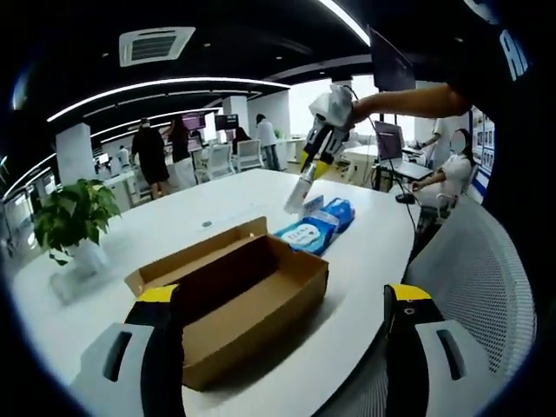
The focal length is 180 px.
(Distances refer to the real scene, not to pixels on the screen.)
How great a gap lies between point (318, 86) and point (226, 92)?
3.25 meters

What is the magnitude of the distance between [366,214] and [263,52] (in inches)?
173.07

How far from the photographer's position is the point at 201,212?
2.360ft

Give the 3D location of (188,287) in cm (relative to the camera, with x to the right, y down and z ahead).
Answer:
(-16.6, 14.0, 26.6)

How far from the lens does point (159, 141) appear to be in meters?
2.17

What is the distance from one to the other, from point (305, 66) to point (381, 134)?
4.30 m

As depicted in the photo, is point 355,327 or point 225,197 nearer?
point 355,327

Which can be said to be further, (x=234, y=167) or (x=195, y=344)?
(x=234, y=167)

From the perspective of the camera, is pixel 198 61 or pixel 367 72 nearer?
pixel 198 61

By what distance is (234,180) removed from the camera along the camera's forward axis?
1.15 metres

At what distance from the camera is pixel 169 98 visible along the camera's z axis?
4354mm

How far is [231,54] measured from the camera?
2.88m

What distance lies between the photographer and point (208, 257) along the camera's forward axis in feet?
1.36

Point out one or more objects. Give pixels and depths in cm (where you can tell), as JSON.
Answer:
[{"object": "potted plant", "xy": [74, 218]}, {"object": "grey mesh chair", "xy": [486, 279]}, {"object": "white table", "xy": [174, 221], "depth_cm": 64.5}, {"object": "open brown cardboard shoe box", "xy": [248, 292], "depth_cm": 33.8}]

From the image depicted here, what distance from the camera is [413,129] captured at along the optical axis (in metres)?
3.53

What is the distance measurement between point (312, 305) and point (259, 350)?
121 mm

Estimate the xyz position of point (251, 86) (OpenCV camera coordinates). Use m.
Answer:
(-1.177, -4.301, 5.452)

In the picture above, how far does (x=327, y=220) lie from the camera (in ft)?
1.71
